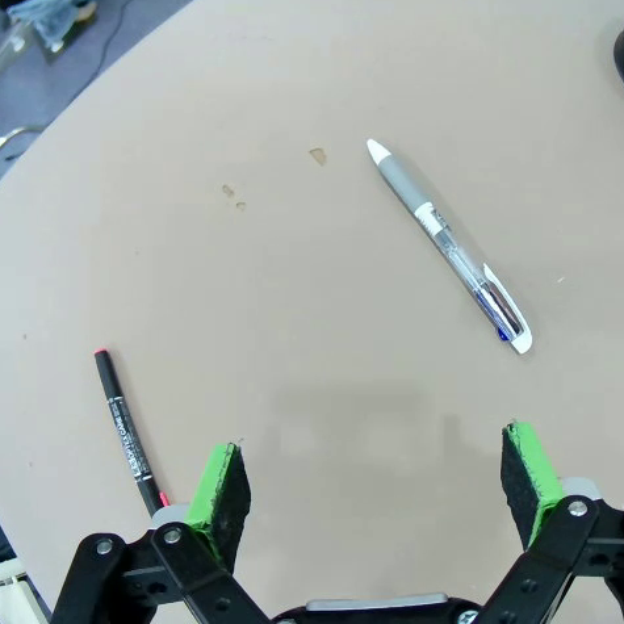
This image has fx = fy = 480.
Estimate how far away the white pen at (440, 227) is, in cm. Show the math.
Actual span ≈ 13.9 cm
Opposite edges: (377, 142), (529, 349)
Span in pixels = √((529 − 377)² + (349 − 142)²) = 257 px
Depth = focal length × actual span / span in pixels = 480 × 13.9 / 257 = 26.0 cm
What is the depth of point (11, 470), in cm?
28.4
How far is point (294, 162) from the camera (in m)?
0.27
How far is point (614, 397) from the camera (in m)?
0.23
